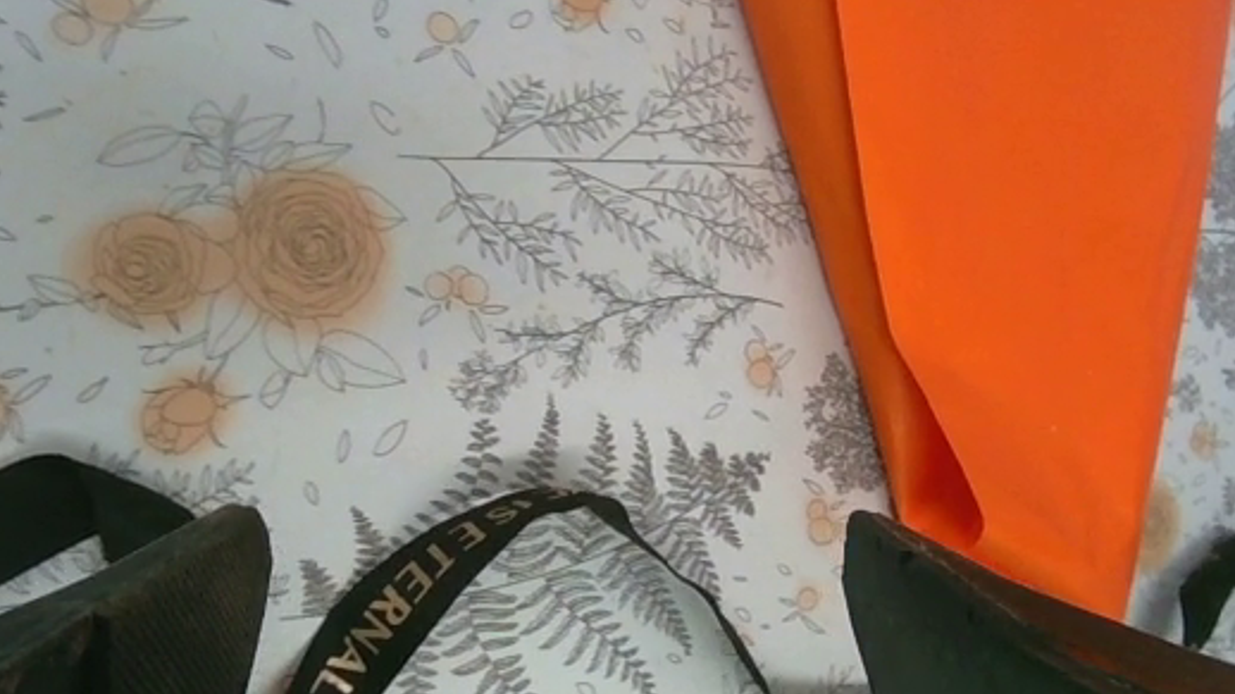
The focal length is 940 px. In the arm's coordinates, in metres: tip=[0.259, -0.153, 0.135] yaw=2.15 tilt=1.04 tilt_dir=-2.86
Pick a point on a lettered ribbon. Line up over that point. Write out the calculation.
Lettered ribbon: pixel (377, 614)
Where the gripper would land: (364, 516)
Error right in the picture ≈ 0.002 m
Error up in the picture ≈ -0.026 m
Picture right, in the arm's axes = (cos(yaw), sin(yaw)) = (cos(2.15), sin(2.15)) = (-0.547, 0.837)
Picture up, in the arm's axes = (-sin(yaw), cos(yaw)) = (-0.837, -0.547)
Move = error right · picture right + error up · picture up = 0.002 · (-0.547, 0.837) + (-0.026) · (-0.837, -0.547) = (0.021, 0.016) m
Target = tip + move = (0.259, -0.153) + (0.021, 0.016) = (0.280, -0.137) m
Distance to move = √(0.021² + 0.016²) = 0.026 m
Lined up to begin with (within 0.02 m)? 0.026 ≥ 0.02, so no
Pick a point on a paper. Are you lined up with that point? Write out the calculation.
Paper: pixel (1028, 144)
Where the gripper would land: (364, 516)
Error right in the picture ≈ 0.218 m
Error up in the picture ≈ 0.126 m
Picture right, in the arm's axes = (cos(yaw), sin(yaw)) = (cos(2.15), sin(2.15)) = (-0.547, 0.837)
Picture up, in the arm's axes = (-sin(yaw), cos(yaw)) = (-0.837, -0.547)
Move = error right · picture right + error up · picture up = 0.218 · (-0.547, 0.837) + 0.126 · (-0.837, -0.547) = (-0.225, 0.114) m
Target = tip + move = (0.259, -0.153) + (-0.225, 0.114) = (0.034, -0.039) m
Distance to move = √((-0.225)² + 0.114²) = 0.252 m
Lined up (within 0.02 m)? 0.252 ≥ 0.02, so no
